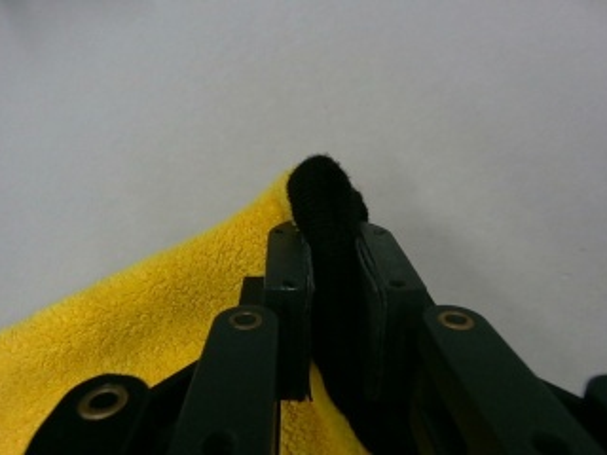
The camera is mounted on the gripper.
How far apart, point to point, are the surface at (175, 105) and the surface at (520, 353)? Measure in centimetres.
15.4 cm
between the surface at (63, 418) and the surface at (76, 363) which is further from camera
The surface at (76, 363)
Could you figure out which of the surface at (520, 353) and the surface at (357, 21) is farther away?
The surface at (357, 21)
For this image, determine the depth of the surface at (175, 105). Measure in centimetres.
17.2 cm
